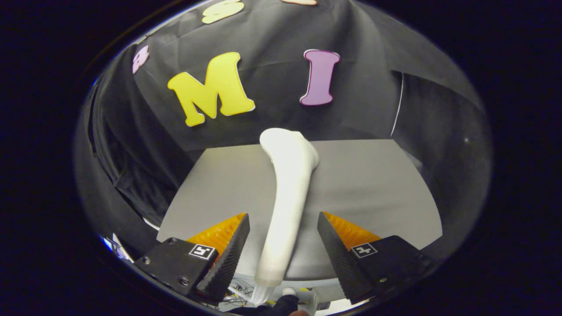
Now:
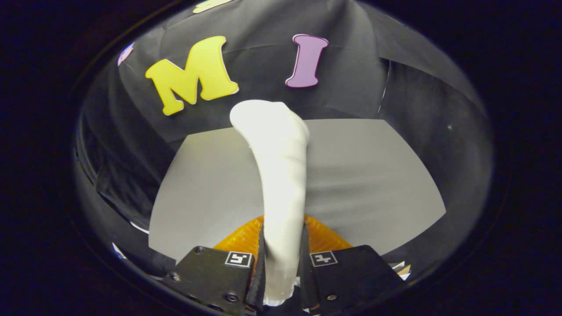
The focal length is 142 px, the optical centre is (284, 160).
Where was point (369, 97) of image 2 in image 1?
[384, 113]
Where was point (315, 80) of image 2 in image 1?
[329, 98]
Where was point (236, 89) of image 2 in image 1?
[253, 107]
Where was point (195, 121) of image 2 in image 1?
[215, 134]
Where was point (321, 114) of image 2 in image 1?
[337, 133]
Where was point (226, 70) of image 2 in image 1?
[242, 87]
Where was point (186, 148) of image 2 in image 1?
[205, 159]
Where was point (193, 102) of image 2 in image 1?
[213, 116]
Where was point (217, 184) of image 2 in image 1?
[224, 196]
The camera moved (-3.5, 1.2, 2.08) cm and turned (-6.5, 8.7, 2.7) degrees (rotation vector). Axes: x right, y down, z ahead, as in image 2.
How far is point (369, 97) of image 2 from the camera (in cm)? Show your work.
Match in image 1: (384, 113)
Lens distortion: too large to triangulate
Estimated depth ≈ 60.1 cm
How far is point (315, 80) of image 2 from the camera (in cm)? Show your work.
Match in image 1: (329, 98)
Lens distortion: too large to triangulate
Estimated depth ≈ 54.2 cm
